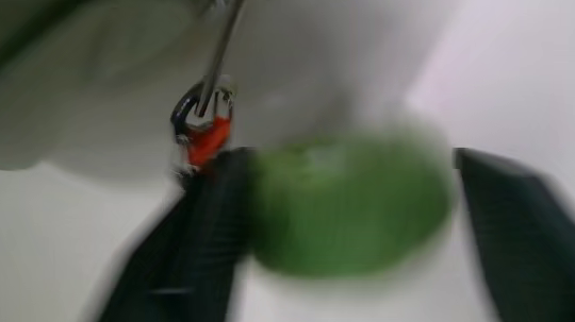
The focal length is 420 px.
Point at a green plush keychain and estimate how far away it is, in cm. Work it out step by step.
Position in the image: (347, 206)
Endpoints: (252, 217), (449, 195)
Span in pixels = √((449 − 252)² + (217 − 195)²) = 198 px
Real span ≈ 4.3 cm
Depth = focal length × real span / span in pixels = 420 × 4.3 / 198 = 9.1 cm
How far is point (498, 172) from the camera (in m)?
0.081
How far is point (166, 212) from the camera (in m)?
0.073
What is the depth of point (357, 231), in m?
0.086
